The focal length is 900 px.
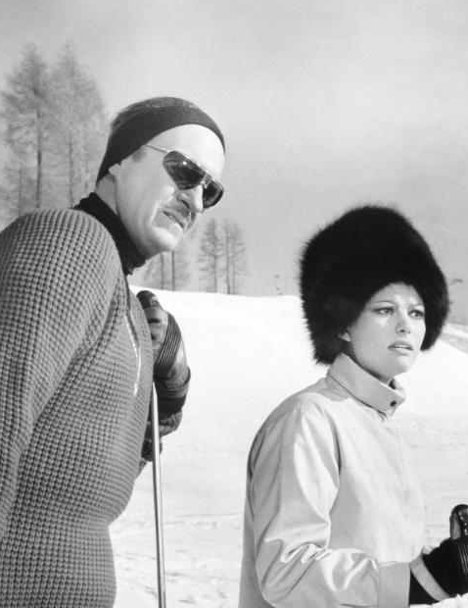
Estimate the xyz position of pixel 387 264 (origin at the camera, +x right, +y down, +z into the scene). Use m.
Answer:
(0.26, -0.07, 1.53)

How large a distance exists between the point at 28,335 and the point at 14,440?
4.4 inches

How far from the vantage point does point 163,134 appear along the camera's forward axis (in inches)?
51.5

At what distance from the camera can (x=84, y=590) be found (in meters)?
1.05

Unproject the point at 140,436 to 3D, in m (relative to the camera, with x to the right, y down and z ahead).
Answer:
(-0.13, 0.18, 1.20)

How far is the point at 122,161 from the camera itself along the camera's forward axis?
1.33m

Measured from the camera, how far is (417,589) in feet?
3.57

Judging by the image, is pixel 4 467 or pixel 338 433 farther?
pixel 338 433

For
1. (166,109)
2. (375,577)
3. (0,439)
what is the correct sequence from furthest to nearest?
(166,109)
(375,577)
(0,439)

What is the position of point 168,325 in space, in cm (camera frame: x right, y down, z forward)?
(-11, 4, 153)

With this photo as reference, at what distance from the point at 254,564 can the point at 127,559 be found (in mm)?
3897

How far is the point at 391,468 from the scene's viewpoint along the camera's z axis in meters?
1.33

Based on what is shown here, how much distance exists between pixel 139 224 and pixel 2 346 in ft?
1.28

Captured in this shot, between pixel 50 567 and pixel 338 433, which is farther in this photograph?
pixel 338 433

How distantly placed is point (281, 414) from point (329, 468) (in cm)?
10

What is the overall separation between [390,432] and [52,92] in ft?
57.5

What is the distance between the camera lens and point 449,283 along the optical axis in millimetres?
1662

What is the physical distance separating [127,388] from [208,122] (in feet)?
1.54

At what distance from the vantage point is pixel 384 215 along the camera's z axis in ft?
5.29

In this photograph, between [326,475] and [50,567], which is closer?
[50,567]

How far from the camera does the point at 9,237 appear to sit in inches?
41.0

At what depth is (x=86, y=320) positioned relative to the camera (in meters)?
1.04

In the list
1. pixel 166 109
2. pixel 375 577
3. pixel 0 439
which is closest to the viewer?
pixel 0 439
